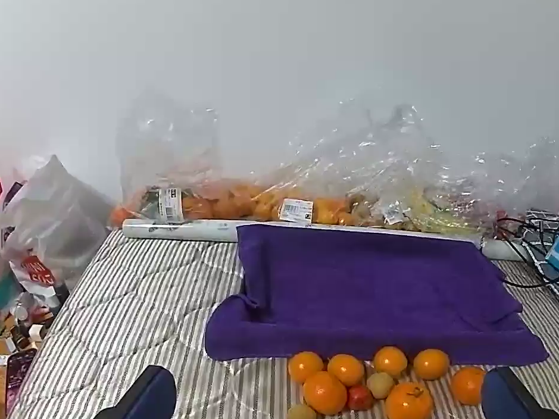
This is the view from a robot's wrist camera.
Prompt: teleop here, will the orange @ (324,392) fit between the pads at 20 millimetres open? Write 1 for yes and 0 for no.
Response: 0

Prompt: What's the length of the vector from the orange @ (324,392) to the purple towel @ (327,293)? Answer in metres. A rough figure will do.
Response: 0.17 metres

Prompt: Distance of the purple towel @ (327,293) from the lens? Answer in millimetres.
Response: 463 millimetres

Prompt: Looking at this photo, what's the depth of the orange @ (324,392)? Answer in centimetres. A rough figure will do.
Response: 31 centimetres

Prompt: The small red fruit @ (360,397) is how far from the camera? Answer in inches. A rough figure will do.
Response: 13 inches

